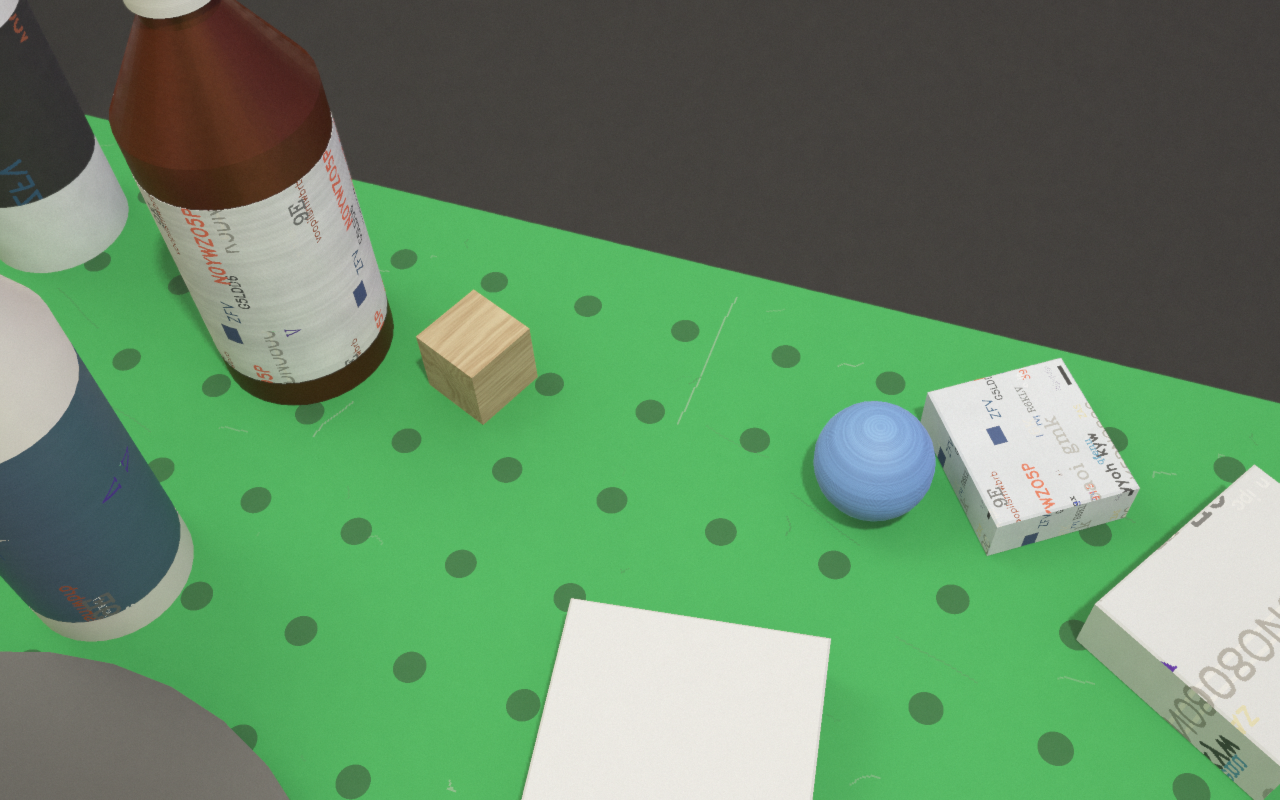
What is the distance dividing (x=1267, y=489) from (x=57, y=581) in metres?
0.41

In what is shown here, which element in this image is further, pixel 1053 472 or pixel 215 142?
pixel 1053 472

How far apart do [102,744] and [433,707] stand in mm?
107

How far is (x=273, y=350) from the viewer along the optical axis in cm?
48.8

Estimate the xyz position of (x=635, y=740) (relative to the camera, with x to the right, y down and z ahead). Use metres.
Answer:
(-0.001, 0.105, 0.401)

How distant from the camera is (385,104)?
5.117 ft

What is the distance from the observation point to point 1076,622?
0.45m

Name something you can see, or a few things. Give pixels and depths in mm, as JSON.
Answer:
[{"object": "cube", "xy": [478, 356], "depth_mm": 489}, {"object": "ball", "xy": [874, 461], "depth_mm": 444}]

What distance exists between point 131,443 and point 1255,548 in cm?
37.4

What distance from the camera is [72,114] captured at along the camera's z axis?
0.53 metres

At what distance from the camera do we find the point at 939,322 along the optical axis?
52.8 cm

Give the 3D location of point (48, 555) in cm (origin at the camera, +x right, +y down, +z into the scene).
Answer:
(-18.7, 4.9, 41.1)

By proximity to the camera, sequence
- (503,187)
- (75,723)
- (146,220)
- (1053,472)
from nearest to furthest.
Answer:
1. (75,723)
2. (1053,472)
3. (146,220)
4. (503,187)

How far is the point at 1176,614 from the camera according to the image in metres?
0.42

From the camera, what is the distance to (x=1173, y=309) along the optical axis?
4.361 ft

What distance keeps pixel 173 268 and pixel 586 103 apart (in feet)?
3.40

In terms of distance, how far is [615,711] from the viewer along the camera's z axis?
0.41m

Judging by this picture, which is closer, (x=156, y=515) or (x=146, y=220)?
(x=156, y=515)
